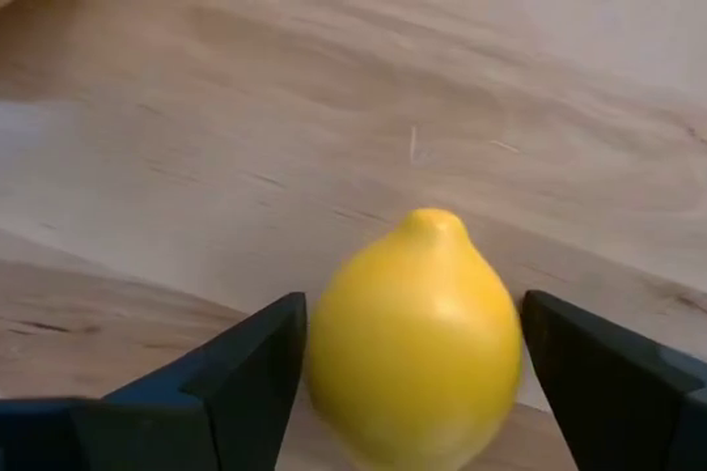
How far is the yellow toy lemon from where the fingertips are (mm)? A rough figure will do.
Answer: 21 millimeters
